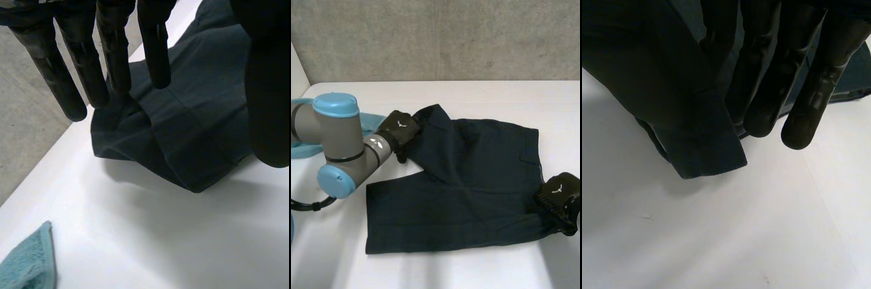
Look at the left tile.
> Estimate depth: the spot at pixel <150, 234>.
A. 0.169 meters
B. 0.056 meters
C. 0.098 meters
A
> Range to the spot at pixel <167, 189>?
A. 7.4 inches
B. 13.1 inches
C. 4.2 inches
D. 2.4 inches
A
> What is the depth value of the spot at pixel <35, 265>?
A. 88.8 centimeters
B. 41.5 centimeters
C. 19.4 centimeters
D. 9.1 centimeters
C
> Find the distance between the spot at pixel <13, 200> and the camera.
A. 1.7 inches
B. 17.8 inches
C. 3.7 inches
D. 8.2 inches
B
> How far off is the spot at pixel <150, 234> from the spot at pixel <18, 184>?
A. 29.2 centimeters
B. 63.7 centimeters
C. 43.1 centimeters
C
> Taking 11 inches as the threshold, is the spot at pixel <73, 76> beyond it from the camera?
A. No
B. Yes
B
